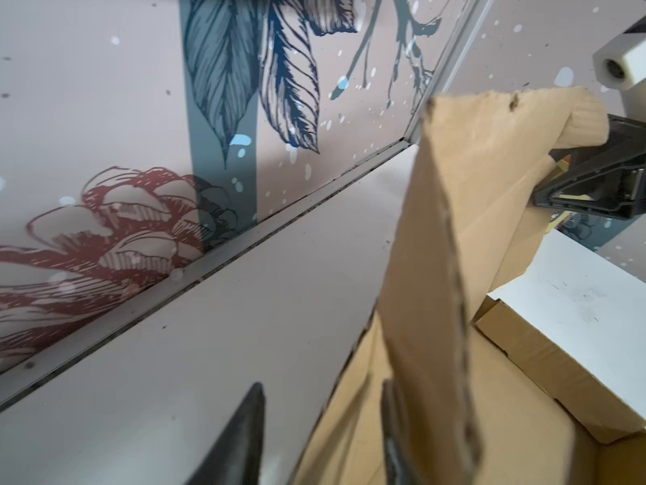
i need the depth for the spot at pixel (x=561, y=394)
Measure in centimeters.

approx. 30.4 centimeters

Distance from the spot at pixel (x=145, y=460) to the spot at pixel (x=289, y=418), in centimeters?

approx. 10.3 centimeters

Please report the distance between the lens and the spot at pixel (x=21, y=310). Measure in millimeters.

approx. 206 millimeters

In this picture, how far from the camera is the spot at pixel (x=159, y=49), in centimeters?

approx. 19.1 centimeters

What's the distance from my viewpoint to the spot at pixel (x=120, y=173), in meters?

approx. 0.214 meters

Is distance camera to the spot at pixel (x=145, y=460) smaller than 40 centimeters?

yes

